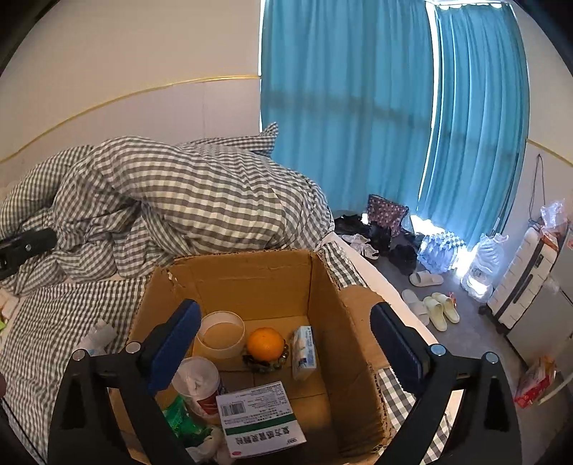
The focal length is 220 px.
the surface at 128,350 z distance from camera (centimeters): 6.1
shallower of the surface at 401,206 and the surface at 152,84: surface at 152,84
closer to camera (the surface at 144,351 vs the surface at 159,178): surface at 144,351
3D dist the surface at 217,269 to the surface at 144,351 (centimeters): 26.3
3D dist the surface at 401,206 to the surface at 128,350 (centimeters): 204.6
